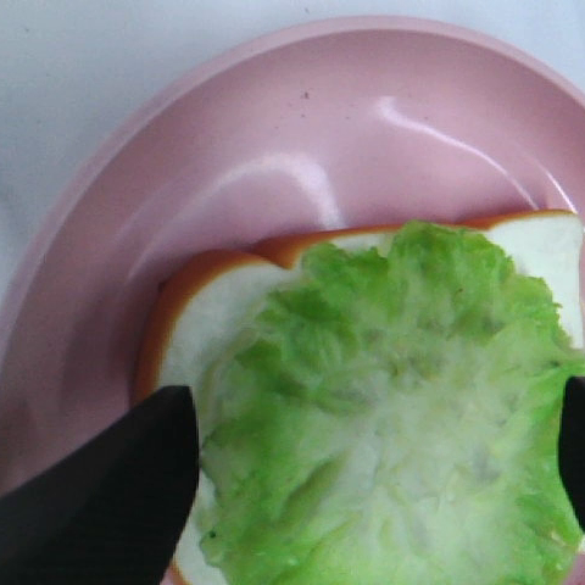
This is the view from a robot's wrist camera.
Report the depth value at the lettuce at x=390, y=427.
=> approximately 155 mm
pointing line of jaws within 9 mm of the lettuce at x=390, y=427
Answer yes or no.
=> no
